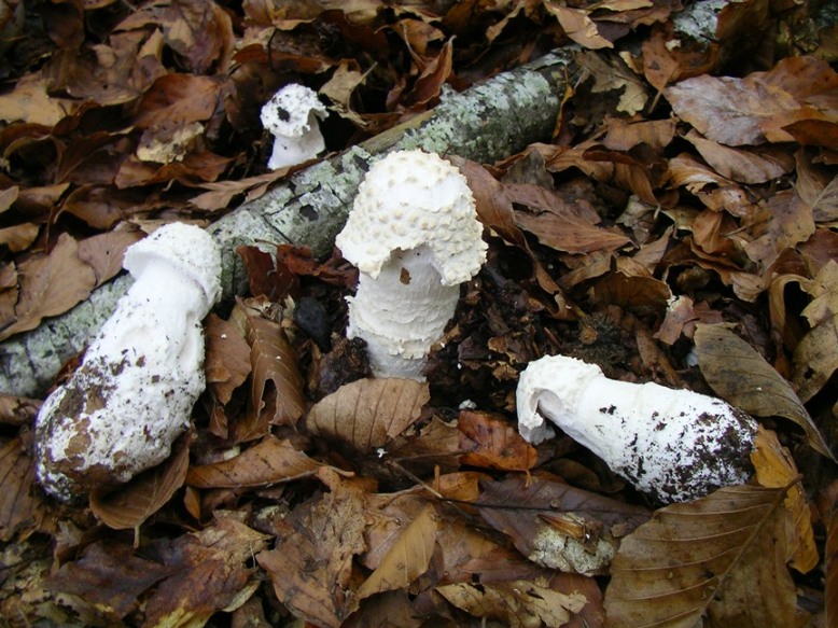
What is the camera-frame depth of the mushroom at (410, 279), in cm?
44.0
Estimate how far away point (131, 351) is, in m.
0.38
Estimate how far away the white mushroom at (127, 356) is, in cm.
40.5
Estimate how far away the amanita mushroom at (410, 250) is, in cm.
44.0
